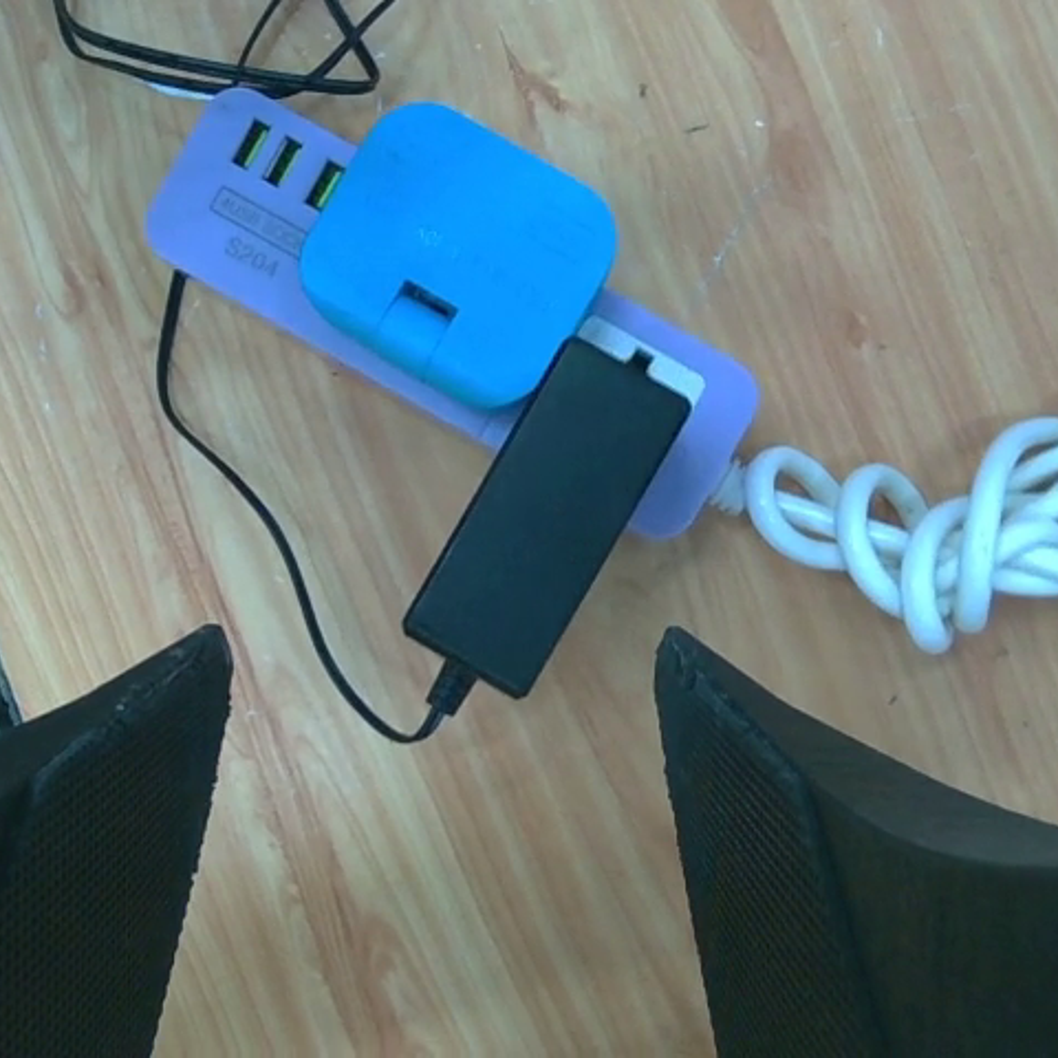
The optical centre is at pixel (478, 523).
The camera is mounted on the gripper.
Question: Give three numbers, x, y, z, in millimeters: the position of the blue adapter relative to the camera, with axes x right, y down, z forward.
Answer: (-5, -62, 219)

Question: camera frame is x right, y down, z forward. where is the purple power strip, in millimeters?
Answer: (-62, -76, 238)

